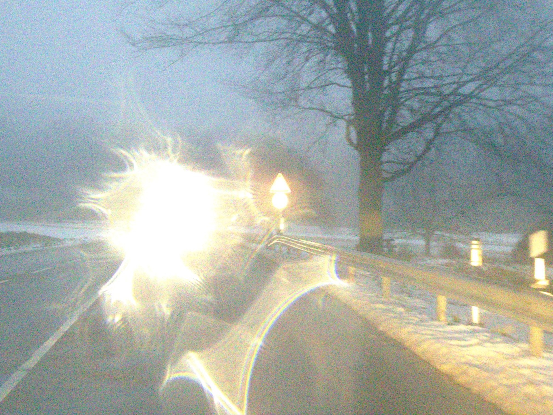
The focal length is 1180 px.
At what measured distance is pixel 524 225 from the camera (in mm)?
10230

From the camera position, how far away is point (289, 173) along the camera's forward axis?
1805 inches

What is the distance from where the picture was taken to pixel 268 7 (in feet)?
89.7

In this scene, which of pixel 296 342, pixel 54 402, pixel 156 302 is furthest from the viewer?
pixel 156 302

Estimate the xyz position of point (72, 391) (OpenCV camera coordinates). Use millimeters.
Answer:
(-1687, 1511, 9825)

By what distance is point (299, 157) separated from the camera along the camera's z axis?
4574cm

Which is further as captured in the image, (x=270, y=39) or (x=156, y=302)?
(x=270, y=39)

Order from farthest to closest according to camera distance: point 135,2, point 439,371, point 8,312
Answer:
point 135,2 > point 8,312 > point 439,371

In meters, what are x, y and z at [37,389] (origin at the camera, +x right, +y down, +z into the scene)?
(-1.99, 1.51, 9.88)

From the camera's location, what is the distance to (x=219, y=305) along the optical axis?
58.7 ft

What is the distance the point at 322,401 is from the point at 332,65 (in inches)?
661

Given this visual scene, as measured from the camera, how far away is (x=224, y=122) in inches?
1802

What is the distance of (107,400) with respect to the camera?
30.6 ft

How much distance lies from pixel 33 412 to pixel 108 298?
1044 cm

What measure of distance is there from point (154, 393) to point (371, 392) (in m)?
1.79

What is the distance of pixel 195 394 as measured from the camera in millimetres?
9660

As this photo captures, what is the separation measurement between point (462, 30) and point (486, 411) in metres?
20.5

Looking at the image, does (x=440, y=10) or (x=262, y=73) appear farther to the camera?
(x=262, y=73)

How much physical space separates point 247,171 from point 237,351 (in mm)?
33447

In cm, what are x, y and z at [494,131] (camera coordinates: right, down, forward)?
(496, -171, 2683)

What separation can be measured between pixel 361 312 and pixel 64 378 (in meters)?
6.86

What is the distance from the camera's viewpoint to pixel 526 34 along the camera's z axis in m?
26.9

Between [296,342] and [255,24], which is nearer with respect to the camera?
[296,342]
